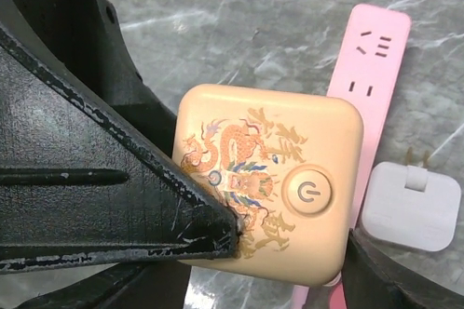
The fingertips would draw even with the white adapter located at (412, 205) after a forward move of 3 in.
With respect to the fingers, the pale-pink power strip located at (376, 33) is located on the right.
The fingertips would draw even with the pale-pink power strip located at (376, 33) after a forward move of 7 in.
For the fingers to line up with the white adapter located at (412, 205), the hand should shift 4 in right.
